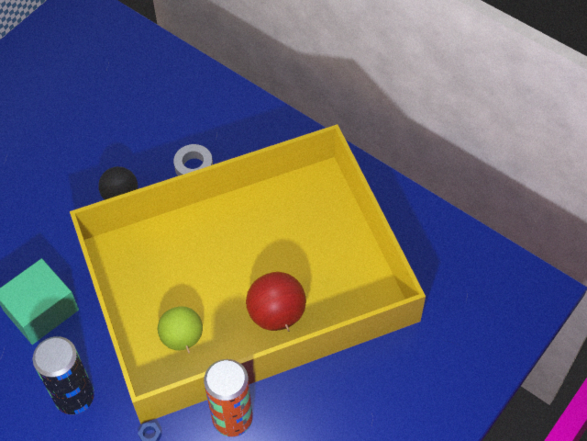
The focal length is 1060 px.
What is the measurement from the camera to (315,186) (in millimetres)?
1564

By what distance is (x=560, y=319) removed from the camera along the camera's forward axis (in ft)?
4.758

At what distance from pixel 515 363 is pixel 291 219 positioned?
37.6 cm

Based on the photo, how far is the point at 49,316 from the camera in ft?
4.666

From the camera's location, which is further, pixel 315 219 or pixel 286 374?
pixel 315 219

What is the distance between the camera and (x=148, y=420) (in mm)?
1378

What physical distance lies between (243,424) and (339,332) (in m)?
0.171

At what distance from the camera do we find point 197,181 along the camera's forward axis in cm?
150.8

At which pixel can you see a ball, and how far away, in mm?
(116, 182), 1510 mm

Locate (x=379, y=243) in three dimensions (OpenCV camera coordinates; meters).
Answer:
(0.122, 0.032, 1.502)

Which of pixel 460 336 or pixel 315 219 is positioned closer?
pixel 460 336

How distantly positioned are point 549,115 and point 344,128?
1.598ft

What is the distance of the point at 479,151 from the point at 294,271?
424 mm

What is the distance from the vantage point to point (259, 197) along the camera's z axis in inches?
61.23

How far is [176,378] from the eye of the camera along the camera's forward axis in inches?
55.47

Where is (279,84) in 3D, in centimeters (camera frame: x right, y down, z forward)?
(-2.7, -25.5, 198.3)

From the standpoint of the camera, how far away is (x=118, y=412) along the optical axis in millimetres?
1388

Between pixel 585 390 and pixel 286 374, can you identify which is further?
pixel 286 374
